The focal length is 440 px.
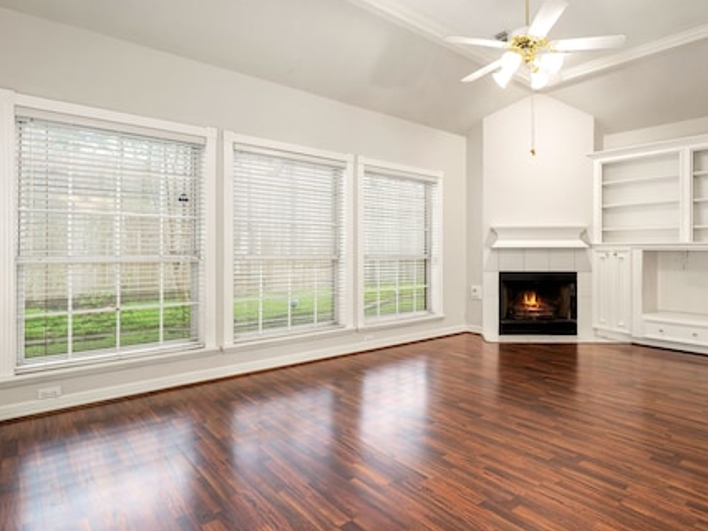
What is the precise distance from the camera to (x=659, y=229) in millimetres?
4931

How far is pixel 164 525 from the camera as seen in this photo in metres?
1.98

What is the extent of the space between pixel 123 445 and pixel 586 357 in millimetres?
4154

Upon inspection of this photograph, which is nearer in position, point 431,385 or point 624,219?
point 431,385

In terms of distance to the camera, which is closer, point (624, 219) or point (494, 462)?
point (494, 462)

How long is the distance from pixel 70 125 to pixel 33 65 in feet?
1.37

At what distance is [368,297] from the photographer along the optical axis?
5.39 meters

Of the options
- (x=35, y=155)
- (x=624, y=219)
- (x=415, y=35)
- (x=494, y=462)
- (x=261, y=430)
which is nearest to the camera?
(x=494, y=462)

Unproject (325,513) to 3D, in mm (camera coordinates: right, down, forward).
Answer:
(-103, 1068, 1972)

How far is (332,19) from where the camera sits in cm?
384

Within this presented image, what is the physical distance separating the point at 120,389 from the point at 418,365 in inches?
98.9

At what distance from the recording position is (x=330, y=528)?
1861mm

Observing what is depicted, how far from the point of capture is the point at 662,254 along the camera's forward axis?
200 inches

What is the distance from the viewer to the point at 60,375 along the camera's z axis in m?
3.53

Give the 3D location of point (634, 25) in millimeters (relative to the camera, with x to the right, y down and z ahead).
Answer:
(2693, -2301, 3820)

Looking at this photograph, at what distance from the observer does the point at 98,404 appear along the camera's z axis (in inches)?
143

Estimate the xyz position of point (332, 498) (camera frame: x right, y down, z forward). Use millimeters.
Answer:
(-79, 1063, 2082)

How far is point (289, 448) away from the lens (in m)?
2.65

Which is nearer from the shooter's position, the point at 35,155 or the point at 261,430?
the point at 261,430

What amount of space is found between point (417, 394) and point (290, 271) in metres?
1.93

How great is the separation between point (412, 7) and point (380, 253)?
8.76 feet

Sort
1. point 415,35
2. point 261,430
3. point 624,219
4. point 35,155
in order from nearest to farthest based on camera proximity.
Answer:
point 261,430
point 35,155
point 415,35
point 624,219

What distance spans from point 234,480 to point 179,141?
2.83 metres
